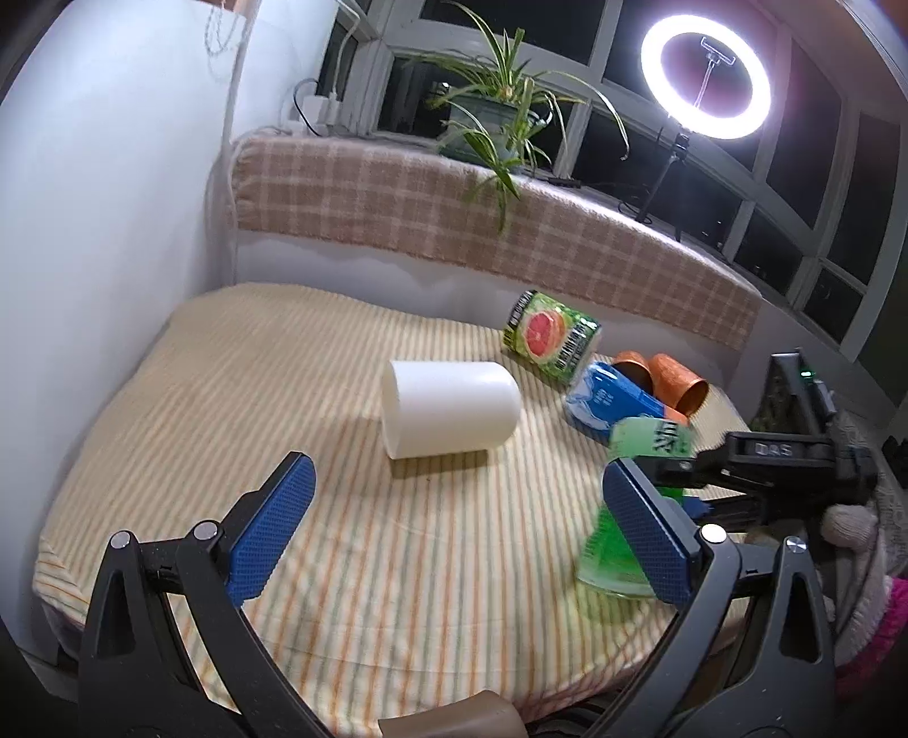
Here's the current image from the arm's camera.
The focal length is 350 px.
In reality, the grapefruit-label cup located at column 546, row 331 is 9.9 cm wide.
A straight line from the grapefruit-label cup located at column 546, row 331 to the white plastic cup located at column 436, row 406 would be 18.8 cm long.
Seen from the camera, of the white plastic cup located at column 436, row 406 and the grapefruit-label cup located at column 546, row 331 the further one is the grapefruit-label cup.
The striped cloth located at column 424, row 582 sits 18.7 cm from the camera.
The range from the camera to the potted plant is 44.6 cm.
